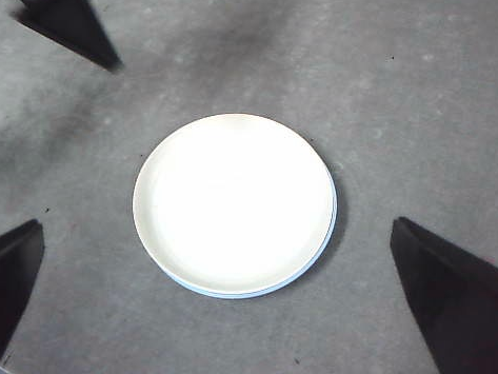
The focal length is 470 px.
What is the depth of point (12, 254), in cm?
10.6
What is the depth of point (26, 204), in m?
0.55
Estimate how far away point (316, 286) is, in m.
0.44
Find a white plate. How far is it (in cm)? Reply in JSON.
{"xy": [235, 200], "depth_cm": 50.7}
